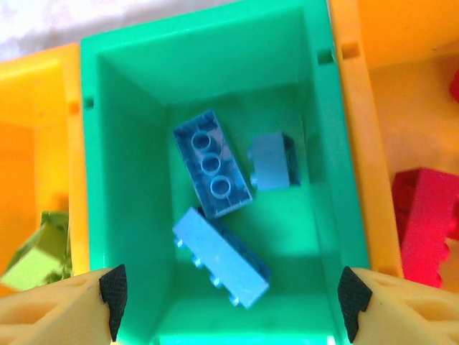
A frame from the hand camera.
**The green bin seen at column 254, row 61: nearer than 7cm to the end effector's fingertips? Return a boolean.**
False

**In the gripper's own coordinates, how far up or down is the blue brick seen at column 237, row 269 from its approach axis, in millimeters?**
Down 44mm.

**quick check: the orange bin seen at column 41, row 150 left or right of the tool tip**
Left.

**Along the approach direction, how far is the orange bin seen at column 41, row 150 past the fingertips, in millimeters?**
Around 150mm.

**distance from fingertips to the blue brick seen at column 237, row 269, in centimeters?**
Around 6.8cm.

